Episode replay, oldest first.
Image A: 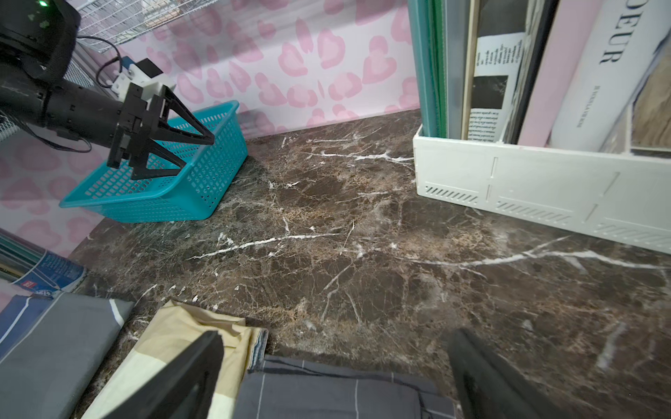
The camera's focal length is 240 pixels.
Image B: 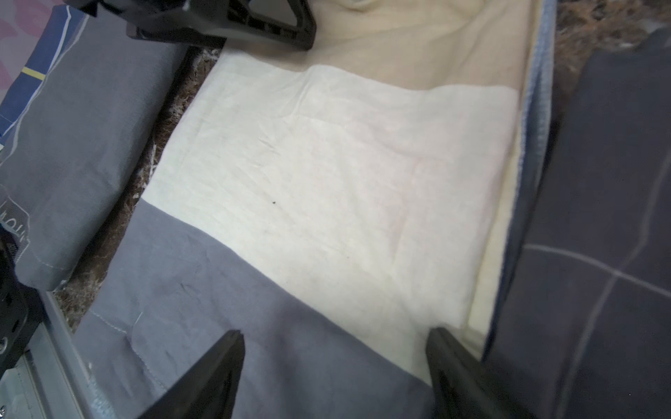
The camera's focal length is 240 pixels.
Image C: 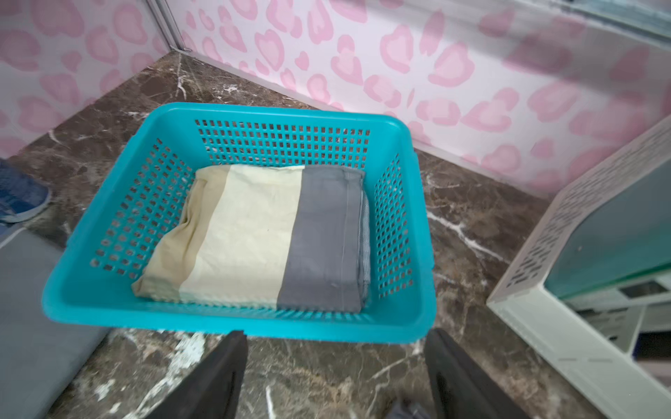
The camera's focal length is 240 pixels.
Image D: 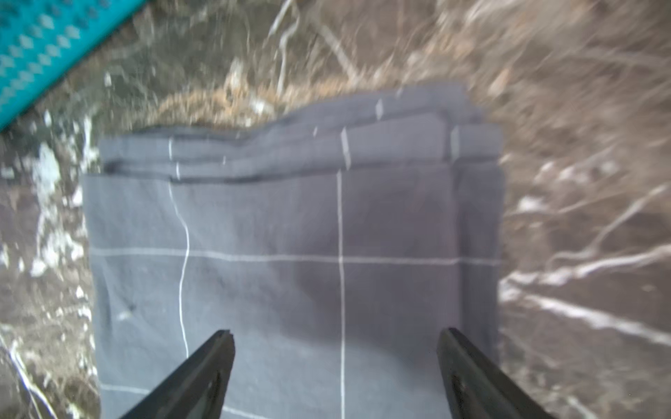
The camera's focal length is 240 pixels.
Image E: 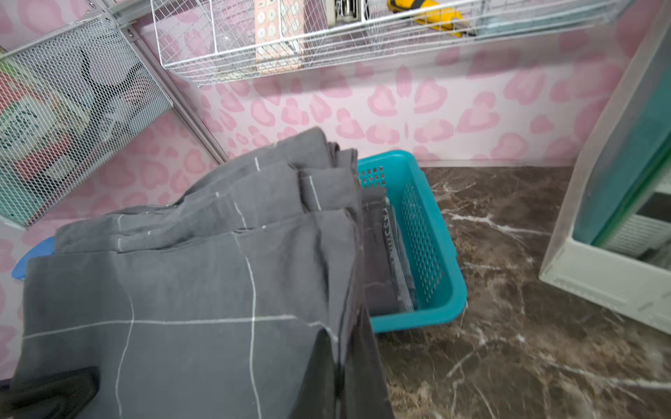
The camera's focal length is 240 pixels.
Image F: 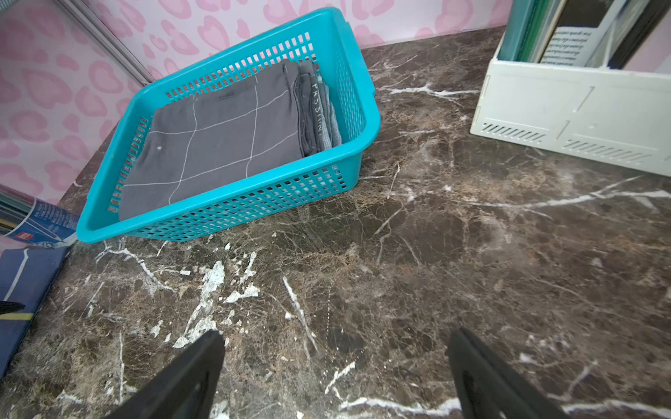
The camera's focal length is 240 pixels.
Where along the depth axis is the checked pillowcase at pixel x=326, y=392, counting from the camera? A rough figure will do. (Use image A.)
The checked pillowcase at pixel x=326, y=392 lies at roughly 23 cm from the camera.

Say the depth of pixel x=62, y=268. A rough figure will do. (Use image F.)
The estimated depth of pixel x=62, y=268 from the camera is 41 cm.

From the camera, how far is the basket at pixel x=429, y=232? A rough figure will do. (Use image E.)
The basket at pixel x=429, y=232 is at a depth of 31 cm.

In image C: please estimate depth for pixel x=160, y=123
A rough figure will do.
Along the camera's viewing axis, pixel x=160, y=123 is 32 cm out.

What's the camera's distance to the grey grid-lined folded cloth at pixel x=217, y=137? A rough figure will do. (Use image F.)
The estimated depth of the grey grid-lined folded cloth at pixel x=217, y=137 from the camera is 32 cm.

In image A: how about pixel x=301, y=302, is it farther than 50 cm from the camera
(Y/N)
N.

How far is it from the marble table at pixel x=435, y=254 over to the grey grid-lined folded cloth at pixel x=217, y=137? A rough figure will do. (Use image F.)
The distance from the marble table at pixel x=435, y=254 to the grey grid-lined folded cloth at pixel x=217, y=137 is 31 cm.

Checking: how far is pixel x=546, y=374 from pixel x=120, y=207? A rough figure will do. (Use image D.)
Going straight from pixel x=546, y=374 to pixel x=120, y=207 covers 27 cm.

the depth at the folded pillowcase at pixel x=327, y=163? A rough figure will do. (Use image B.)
Judging by eye, the folded pillowcase at pixel x=327, y=163 is 13 cm from the camera.

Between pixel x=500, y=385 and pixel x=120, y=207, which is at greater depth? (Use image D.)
From the camera's viewpoint, the farther of pixel x=500, y=385 and pixel x=120, y=207 is pixel x=120, y=207.

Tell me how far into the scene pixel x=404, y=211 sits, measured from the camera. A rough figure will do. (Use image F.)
Pixel x=404, y=211 appears at a camera distance of 28 cm.

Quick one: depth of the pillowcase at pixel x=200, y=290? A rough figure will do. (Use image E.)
The pillowcase at pixel x=200, y=290 has a depth from the camera of 14 cm.

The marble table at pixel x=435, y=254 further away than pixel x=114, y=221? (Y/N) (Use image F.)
N.

